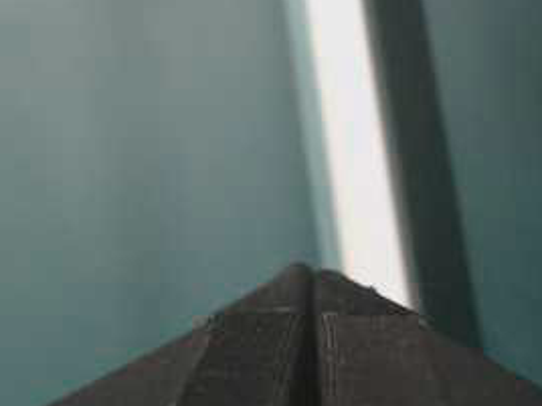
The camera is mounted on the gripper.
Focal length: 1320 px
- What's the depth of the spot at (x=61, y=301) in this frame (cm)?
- The depth is 39.7 centimeters.
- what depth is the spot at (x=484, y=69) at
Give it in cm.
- The depth is 39.7 centimeters.
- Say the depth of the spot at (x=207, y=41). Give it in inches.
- About 16.4 inches.
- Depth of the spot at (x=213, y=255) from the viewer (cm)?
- It's about 39.3 centimeters away.
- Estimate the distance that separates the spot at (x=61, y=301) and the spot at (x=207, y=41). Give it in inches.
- Just about 3.7 inches.
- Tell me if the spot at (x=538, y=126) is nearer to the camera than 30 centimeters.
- no
